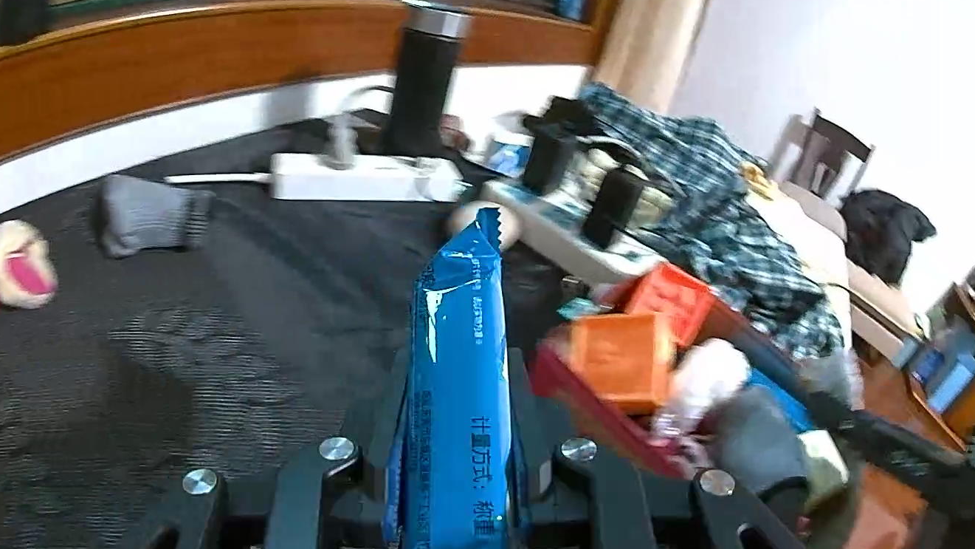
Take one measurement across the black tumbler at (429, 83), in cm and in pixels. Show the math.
Actual size ≈ 5.8 cm
Opposite edges: (395, 76), (449, 88)
Apparent size = √((449 - 395)² + (88 - 76)²) = 55 px
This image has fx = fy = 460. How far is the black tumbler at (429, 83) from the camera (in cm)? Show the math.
Distance = focal length × actual size / apparent size = 460 × 5.8 / 55 = 48.5 cm
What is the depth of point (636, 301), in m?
0.317
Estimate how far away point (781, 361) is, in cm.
28.8
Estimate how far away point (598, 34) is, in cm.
112.5
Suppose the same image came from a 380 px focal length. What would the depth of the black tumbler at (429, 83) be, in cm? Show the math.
Distance = focal length × actual size / apparent size = 380 × 5.8 / 55 = 40.1 cm
